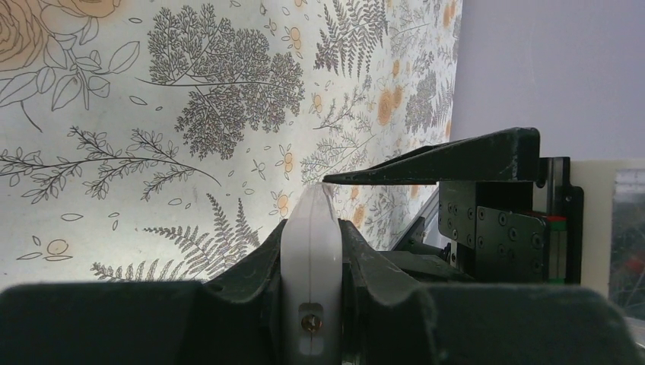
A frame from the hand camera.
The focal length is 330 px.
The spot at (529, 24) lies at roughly 61.6 cm from the camera.
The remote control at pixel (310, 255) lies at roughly 8.8 cm from the camera.
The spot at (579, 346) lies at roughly 3.2 cm from the camera.
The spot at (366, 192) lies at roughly 41.4 cm from the camera.
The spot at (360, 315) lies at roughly 7.4 cm from the camera.
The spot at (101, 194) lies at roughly 15.6 cm from the camera.
